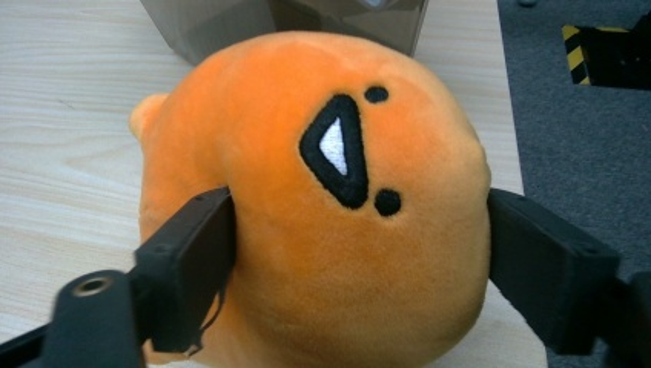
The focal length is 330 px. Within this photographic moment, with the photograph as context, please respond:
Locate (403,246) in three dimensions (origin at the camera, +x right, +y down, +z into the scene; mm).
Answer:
(17, 13, 71)

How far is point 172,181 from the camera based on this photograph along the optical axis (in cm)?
9.6

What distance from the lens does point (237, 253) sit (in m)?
0.085

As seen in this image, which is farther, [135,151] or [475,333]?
[135,151]

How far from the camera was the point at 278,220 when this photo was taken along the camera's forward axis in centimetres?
7.4

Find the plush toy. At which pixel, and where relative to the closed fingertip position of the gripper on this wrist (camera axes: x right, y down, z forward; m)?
[330,230], offset (-0.008, 0.002, -0.040)

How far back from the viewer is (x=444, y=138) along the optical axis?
2.85 inches

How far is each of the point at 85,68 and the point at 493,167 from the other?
34.6cm

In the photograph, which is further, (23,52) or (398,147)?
(23,52)

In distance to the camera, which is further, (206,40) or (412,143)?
(206,40)

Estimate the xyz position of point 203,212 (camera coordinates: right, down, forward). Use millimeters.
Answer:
(-26, 6, 73)

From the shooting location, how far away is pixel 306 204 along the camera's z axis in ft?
0.237

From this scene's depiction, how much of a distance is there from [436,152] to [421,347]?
0.144ft

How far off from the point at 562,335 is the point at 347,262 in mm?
44

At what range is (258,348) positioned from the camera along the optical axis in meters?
0.087

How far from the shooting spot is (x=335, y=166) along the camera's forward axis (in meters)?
0.071

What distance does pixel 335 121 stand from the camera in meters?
0.073

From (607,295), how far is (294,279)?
61 mm
